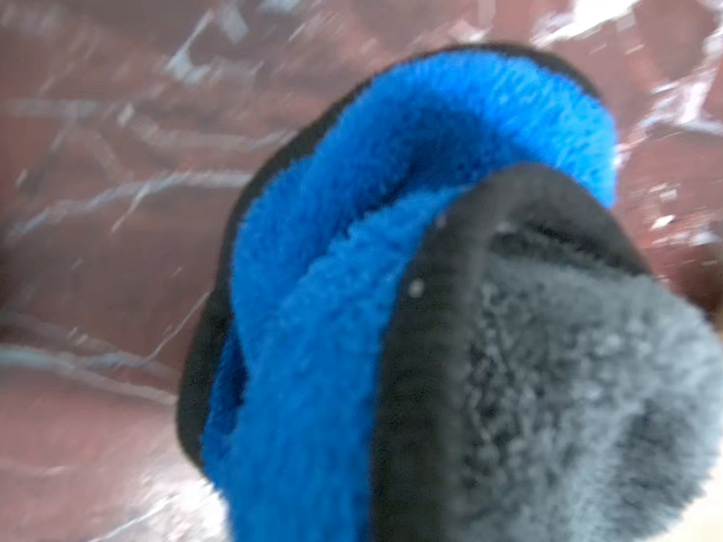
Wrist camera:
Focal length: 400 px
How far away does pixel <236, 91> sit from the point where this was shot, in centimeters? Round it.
15
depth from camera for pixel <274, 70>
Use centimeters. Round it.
15
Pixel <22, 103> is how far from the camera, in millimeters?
131
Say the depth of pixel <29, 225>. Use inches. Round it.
5
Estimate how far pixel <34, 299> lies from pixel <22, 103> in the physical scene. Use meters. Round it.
0.05
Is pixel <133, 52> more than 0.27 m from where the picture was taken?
No
